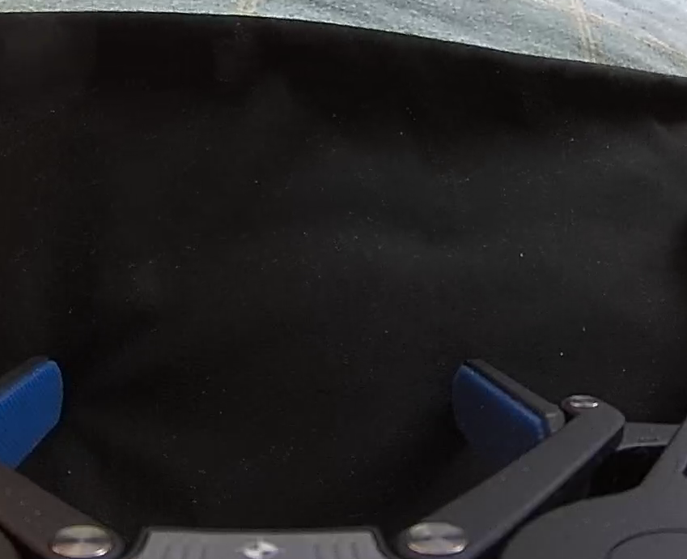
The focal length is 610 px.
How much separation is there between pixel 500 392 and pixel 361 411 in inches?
1.65

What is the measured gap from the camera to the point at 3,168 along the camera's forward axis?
0.502ft

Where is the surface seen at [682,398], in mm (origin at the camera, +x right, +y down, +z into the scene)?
(114, 41, 177)

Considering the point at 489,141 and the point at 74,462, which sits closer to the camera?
the point at 74,462

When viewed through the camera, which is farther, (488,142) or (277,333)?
(488,142)

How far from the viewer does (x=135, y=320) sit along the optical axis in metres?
0.147

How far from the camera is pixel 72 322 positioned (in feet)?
0.466

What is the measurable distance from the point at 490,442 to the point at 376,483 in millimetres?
36

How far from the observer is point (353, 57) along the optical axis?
0.648 feet

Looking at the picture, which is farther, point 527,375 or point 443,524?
point 527,375

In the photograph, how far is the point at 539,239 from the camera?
0.193m

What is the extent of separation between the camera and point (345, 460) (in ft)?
0.479

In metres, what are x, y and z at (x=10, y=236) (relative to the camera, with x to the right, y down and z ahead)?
(-0.090, -0.010, 0.146)

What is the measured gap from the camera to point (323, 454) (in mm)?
145

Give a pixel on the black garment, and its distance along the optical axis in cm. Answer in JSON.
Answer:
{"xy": [185, 243], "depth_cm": 16.0}

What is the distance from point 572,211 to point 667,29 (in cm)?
19.7

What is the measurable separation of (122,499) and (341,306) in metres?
0.076

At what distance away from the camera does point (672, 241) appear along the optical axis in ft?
0.690
